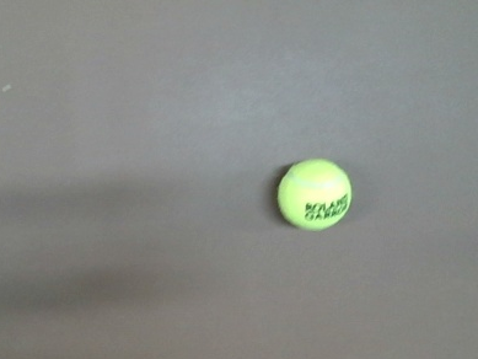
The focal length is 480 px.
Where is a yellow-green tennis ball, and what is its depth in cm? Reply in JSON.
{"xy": [315, 189], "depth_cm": 44.0}
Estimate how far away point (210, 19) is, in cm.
46.7
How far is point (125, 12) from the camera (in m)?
0.47
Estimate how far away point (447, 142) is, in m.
0.49
